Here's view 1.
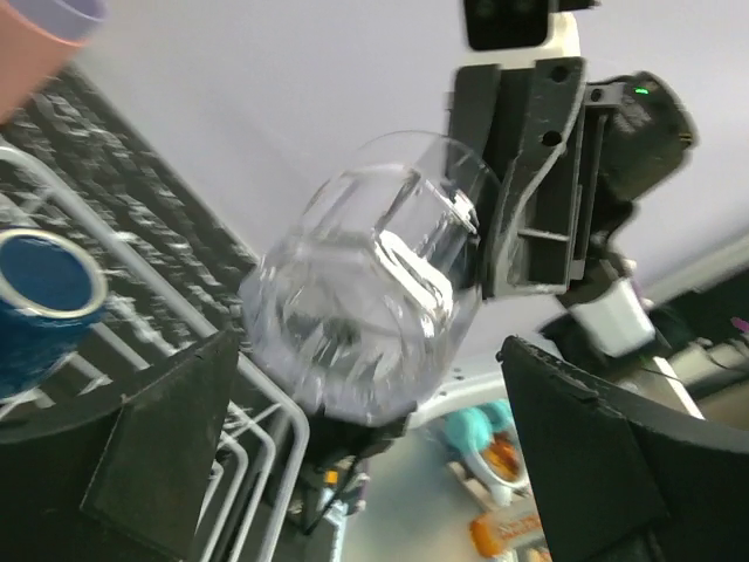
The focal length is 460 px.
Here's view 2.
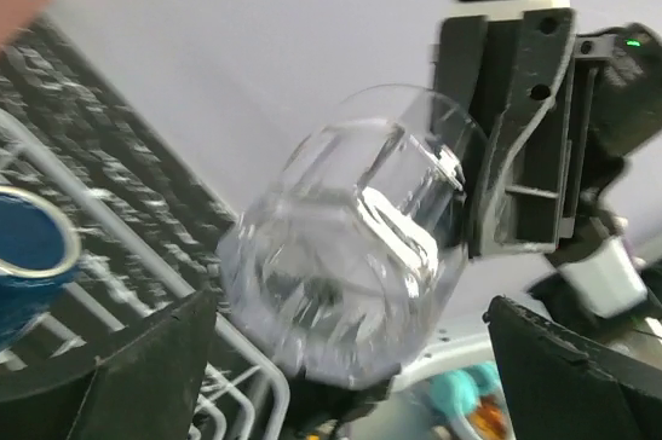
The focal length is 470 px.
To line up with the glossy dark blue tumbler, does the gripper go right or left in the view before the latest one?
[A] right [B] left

[B]

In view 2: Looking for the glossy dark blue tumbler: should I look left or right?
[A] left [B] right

[A]

